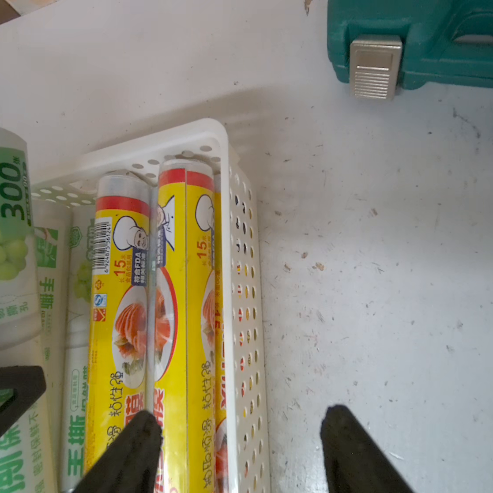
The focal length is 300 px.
Query: How close are the fingertips to the basket at (65, 182), distance-wise? I need it in centimetres. Reply in plain English.
Result: It's 23.6 centimeters.
